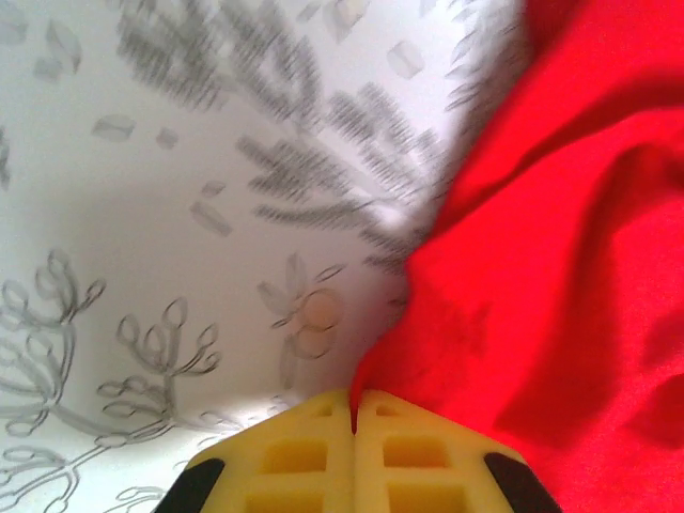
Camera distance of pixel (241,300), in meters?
0.09 m.
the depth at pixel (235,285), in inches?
4 in.
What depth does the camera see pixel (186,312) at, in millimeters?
88 mm.
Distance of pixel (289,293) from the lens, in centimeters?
10 cm.
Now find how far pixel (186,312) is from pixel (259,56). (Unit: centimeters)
5 cm.
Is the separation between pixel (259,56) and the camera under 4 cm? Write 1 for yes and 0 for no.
0
